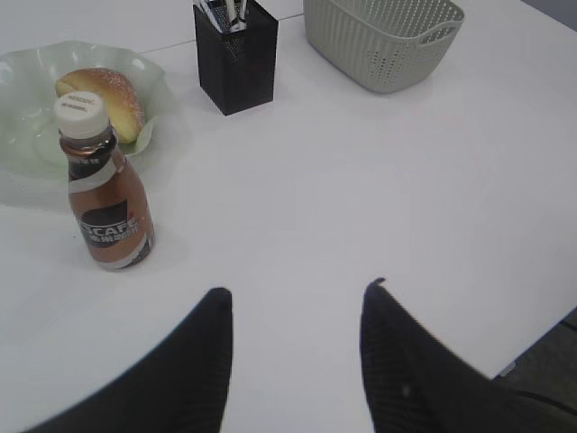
Q: How far into the scene is point <92, 22>, counting from the camera? No need to be exact.
A: It's about 65 centimetres away.
Q: How far into the scene is point <312, 181>, counting from the camera? No need to be exact.
A: It's about 50 centimetres away.
Q: How far into the scene is point <533, 177>, counting from the camera? No need to be exact.
A: It's about 53 centimetres away.
Q: How far into the scene is point <224, 349>, counting from the camera? No need to be exact.
A: It's about 11 centimetres away.
